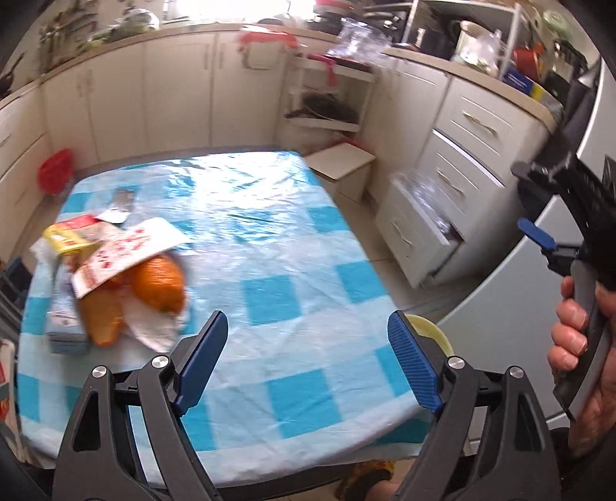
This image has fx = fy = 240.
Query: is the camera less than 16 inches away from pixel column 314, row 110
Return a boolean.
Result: False
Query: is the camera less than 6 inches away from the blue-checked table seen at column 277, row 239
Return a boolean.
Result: False
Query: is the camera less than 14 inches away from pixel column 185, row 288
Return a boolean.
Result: True
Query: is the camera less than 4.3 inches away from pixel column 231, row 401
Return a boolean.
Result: False
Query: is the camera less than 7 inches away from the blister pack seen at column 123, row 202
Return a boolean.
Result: False
